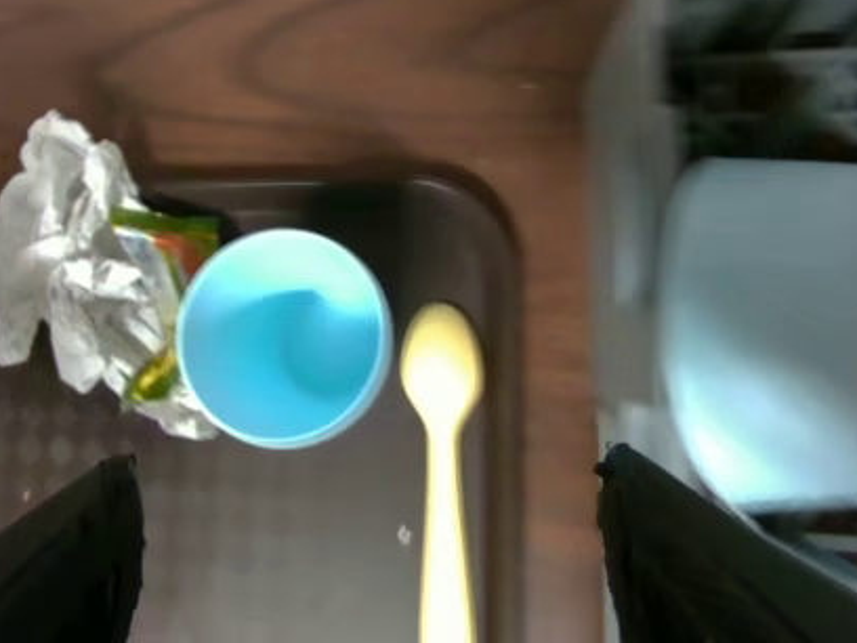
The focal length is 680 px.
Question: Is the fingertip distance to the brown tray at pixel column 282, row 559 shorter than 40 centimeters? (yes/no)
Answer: yes

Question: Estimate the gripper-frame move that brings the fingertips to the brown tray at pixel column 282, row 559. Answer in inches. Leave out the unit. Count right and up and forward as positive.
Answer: [-1.4, -7.1, +6.1]

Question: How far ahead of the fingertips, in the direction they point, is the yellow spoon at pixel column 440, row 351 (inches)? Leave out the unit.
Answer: 7.5

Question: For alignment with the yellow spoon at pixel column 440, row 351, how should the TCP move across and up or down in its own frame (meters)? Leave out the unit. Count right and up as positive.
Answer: [+0.036, -0.093]

